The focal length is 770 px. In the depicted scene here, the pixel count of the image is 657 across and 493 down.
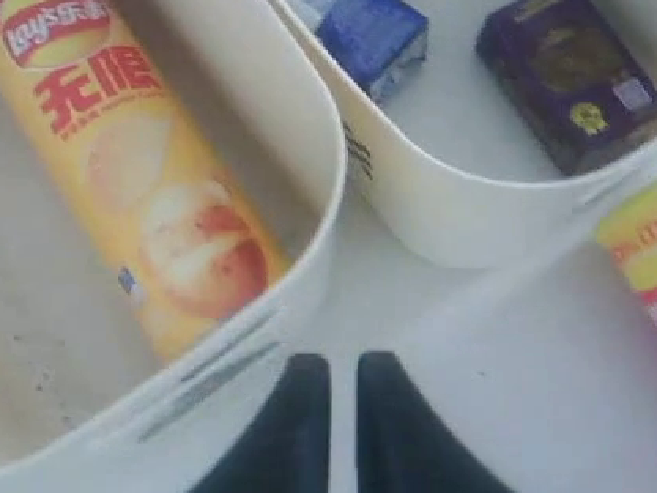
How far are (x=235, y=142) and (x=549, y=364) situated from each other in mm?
184

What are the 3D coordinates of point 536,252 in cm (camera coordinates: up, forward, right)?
(-0.3, 37.9, 10.2)

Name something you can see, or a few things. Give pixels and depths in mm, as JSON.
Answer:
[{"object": "matching yellow chip tube", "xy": [126, 151], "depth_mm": 322}]

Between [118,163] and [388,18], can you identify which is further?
[388,18]

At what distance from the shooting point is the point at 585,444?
349 millimetres

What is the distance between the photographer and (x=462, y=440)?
13.89 inches

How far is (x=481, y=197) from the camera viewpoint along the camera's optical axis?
0.822 feet

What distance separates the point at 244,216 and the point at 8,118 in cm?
17.7

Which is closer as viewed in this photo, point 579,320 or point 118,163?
point 118,163

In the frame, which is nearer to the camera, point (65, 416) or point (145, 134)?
point (145, 134)

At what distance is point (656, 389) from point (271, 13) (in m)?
0.240

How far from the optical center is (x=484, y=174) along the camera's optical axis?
382 mm

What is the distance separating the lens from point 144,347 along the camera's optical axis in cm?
37.1

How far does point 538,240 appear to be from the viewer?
370 mm

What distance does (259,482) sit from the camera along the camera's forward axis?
84 mm

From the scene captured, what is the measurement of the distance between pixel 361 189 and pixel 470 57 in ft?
0.369

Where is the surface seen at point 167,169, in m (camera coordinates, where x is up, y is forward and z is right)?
(0.031, 0.317, -0.065)

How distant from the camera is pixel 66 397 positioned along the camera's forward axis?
365 mm
